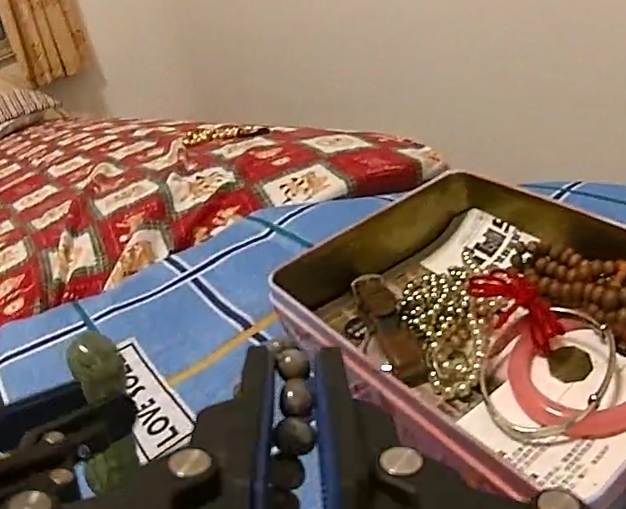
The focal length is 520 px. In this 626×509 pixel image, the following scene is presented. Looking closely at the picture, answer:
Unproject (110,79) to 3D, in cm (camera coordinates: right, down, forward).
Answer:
(-93.3, -80.6, 216.3)

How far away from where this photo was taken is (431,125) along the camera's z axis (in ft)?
4.94

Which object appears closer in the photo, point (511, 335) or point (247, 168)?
point (511, 335)

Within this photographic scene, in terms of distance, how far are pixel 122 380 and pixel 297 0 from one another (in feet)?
5.48

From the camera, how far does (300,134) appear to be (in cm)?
69.4

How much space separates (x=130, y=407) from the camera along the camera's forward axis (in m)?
0.19

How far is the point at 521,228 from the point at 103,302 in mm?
279

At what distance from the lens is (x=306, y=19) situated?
1.61 meters

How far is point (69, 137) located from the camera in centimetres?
112.1

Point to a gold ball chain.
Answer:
(440, 324)

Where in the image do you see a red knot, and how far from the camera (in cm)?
(520, 302), 22.9 cm

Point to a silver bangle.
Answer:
(545, 420)

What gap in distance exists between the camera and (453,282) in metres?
0.27

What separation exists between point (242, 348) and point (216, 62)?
2.01 m

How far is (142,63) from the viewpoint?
7.281ft

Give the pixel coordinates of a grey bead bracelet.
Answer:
(290, 412)

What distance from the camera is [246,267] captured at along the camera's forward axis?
0.35 m

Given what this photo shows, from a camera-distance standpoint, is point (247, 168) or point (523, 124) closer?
point (247, 168)

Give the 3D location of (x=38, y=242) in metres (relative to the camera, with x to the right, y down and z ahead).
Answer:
(-0.289, -0.011, 0.491)

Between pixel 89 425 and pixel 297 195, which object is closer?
pixel 89 425

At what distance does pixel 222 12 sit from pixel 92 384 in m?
1.99
